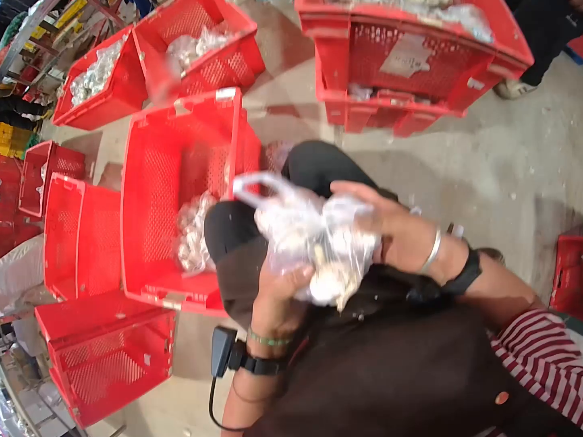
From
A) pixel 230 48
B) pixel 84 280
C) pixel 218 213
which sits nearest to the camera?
pixel 218 213

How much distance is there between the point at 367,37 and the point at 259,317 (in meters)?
0.512

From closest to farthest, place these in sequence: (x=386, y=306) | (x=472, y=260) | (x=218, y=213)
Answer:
(x=472, y=260) → (x=386, y=306) → (x=218, y=213)

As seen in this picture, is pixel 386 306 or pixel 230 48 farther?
pixel 230 48

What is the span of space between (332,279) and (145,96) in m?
1.333

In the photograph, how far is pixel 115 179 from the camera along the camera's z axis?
1092 mm

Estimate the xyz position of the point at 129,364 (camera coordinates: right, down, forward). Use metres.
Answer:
(-0.800, 0.699, 0.854)

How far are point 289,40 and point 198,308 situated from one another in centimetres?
108.5

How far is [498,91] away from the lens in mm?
662

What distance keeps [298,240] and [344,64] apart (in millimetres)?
422

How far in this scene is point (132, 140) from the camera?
0.664 meters

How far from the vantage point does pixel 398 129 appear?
0.816 metres

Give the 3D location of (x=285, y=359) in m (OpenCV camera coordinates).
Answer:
(-0.009, 0.186, 0.290)

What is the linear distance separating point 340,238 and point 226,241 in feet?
0.790

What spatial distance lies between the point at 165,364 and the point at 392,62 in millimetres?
1402

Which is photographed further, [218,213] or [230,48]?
[230,48]

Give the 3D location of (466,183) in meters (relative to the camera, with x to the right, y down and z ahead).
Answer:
(0.671, -0.143, 0.773)

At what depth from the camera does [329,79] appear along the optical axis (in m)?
0.514

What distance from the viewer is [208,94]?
2.073 ft

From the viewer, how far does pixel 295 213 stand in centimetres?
27.3

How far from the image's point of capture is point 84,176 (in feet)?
3.409

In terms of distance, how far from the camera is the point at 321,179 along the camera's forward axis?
38.5 centimetres

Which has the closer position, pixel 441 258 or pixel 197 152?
pixel 441 258
